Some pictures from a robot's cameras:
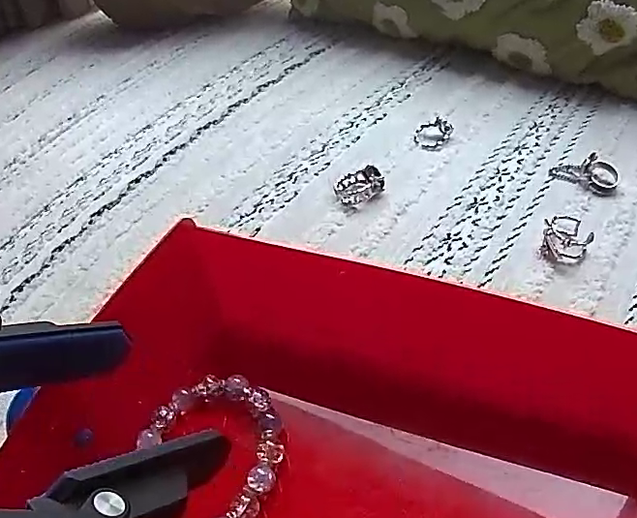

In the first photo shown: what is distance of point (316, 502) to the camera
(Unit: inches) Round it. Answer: 8
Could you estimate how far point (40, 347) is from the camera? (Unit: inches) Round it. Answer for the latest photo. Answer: 6
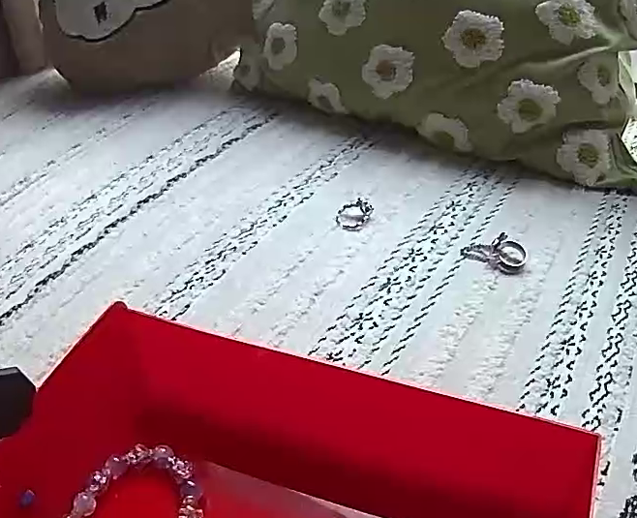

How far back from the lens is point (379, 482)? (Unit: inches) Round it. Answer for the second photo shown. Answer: 9
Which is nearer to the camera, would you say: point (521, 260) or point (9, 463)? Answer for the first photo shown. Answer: point (9, 463)
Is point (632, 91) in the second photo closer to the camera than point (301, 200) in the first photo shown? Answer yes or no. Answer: no
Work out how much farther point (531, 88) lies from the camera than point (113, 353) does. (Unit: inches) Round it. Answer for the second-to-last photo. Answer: 9
